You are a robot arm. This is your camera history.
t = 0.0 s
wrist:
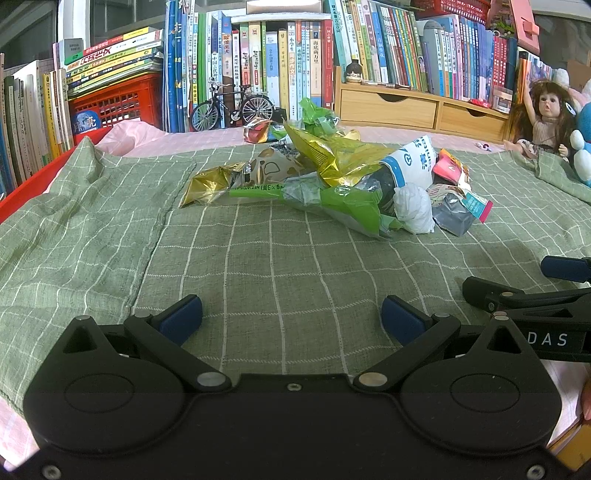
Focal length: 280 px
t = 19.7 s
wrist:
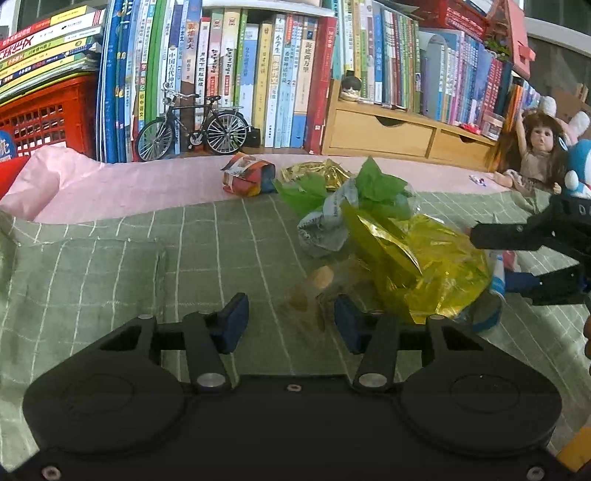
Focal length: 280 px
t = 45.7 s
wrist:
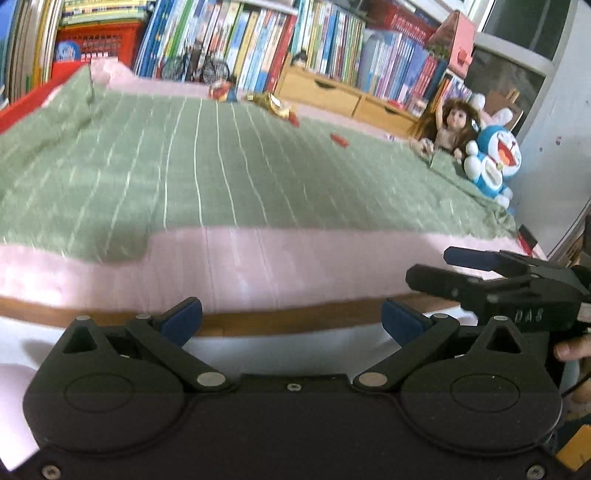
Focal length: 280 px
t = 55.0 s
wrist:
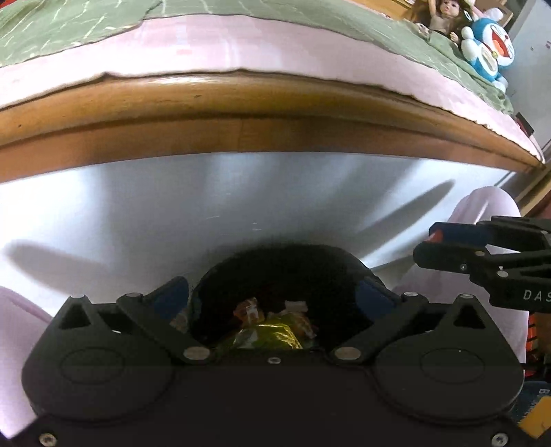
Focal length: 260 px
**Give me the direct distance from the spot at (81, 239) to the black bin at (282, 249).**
The actual distance between the spot at (81, 239) and the black bin at (282, 249) is close to 265 mm.

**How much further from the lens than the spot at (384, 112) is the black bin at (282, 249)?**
The offset in depth of the black bin at (282, 249) relative to the spot at (384, 112) is 215 mm.

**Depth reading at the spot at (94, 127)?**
The camera depth at the spot at (94, 127) is 112 mm.

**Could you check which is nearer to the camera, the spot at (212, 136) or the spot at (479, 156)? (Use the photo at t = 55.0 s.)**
Of the spot at (212, 136) and the spot at (479, 156), the one in front from the camera's view is the spot at (212, 136).

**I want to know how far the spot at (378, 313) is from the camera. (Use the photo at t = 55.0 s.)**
The distance from the camera to the spot at (378, 313) is 98 mm.

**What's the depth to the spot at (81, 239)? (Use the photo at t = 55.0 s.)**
The depth of the spot at (81, 239) is 229 mm.

